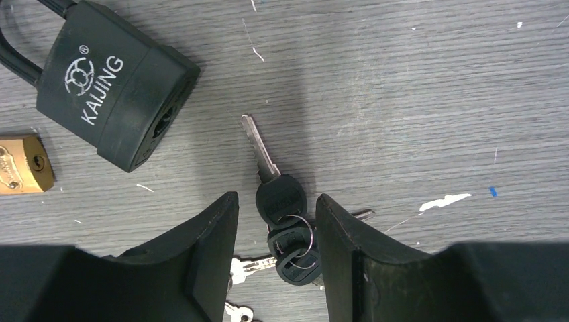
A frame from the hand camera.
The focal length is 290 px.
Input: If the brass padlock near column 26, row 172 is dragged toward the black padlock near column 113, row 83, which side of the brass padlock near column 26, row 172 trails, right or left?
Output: left
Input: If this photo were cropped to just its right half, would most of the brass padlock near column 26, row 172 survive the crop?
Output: no
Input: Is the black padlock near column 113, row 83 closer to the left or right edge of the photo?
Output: left
